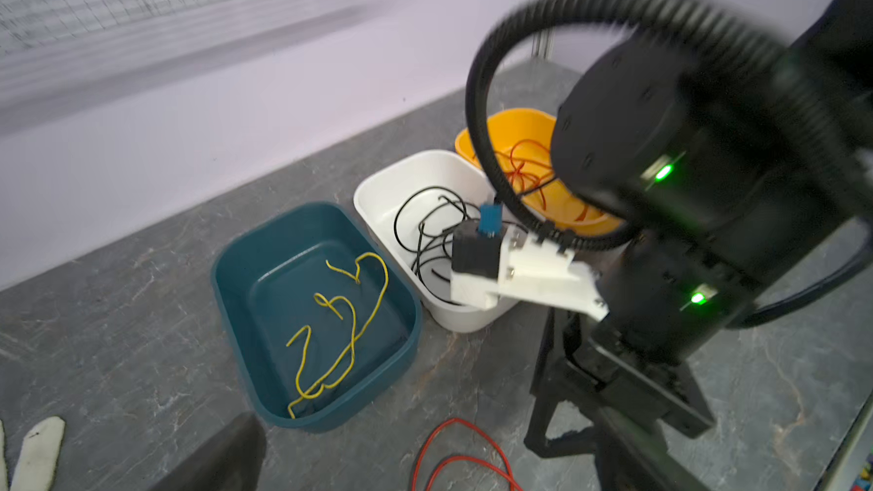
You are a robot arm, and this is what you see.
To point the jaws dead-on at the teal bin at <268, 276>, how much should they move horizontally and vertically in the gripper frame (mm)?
195 millimetres to the left, then 143 millimetres down.
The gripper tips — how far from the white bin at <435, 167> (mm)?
428 millimetres.
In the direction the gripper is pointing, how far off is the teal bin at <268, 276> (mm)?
313 millimetres.
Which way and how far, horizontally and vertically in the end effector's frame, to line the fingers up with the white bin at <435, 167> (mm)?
28 millimetres to the right, then 38 millimetres down.
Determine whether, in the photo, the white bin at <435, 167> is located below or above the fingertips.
Above.
